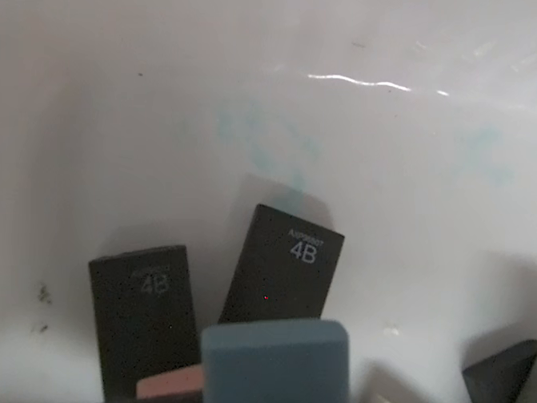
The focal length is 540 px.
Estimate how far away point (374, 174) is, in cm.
15.9
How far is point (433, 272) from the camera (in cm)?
16.0
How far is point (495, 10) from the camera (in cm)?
12.5
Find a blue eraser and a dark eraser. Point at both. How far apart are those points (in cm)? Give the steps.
Blue eraser: at (277, 367), depth ≈ 8.8 cm
Dark eraser: at (287, 259), depth ≈ 14.3 cm
Difference across the image ≈ 0.9 cm
Depth difference = 14.3 - 8.8 = 5.5 cm
Distance = √(difference across the image² + depth difference²) = √(0.9² + 5.5²) = 5.6 cm
